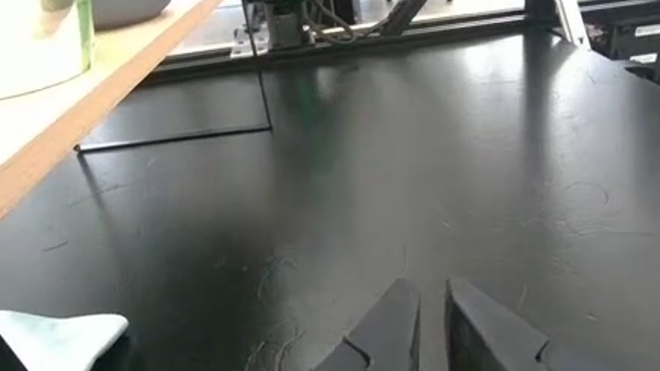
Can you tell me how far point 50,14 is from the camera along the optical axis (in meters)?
0.171

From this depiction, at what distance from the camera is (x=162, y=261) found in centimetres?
33.8

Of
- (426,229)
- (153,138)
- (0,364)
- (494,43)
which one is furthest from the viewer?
(494,43)

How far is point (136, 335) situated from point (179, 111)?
1.155ft

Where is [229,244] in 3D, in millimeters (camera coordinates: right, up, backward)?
(-68, -41, -343)

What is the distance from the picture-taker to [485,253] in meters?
0.291

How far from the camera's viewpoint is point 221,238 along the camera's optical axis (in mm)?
350

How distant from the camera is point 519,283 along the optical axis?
26.4cm

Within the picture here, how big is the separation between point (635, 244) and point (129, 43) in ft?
0.968

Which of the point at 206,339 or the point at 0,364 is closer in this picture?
the point at 0,364

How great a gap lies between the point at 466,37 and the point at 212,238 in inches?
19.66

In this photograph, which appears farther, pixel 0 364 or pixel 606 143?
pixel 606 143

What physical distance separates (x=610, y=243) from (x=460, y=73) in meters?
0.330

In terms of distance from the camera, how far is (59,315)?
306mm

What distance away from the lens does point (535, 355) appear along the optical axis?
6.5 cm

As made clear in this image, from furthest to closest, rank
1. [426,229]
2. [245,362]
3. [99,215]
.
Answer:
[99,215], [426,229], [245,362]

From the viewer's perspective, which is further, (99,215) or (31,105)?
(99,215)

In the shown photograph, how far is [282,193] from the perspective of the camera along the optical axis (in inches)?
15.42

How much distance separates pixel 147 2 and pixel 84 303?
0.594ft

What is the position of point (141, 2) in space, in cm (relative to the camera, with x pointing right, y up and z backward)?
(-10.0, 9.8, -28.2)

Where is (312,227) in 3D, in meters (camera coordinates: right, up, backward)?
(-0.011, -0.030, -0.345)

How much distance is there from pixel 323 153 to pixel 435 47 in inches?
12.24

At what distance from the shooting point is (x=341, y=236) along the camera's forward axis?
0.329 metres
